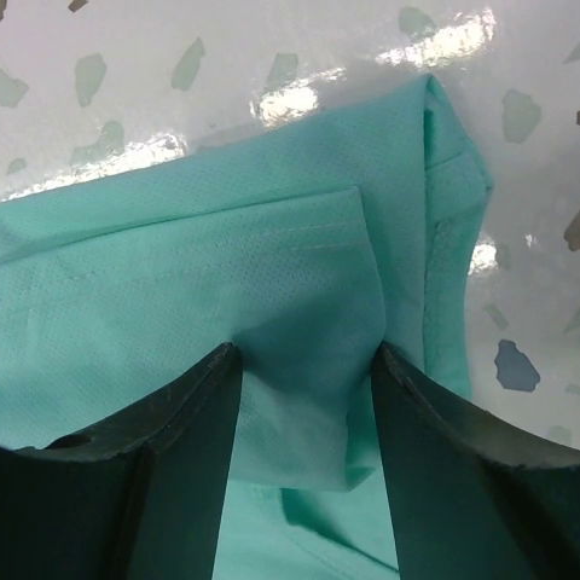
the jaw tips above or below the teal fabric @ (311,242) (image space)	below
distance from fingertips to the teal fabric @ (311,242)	4 cm
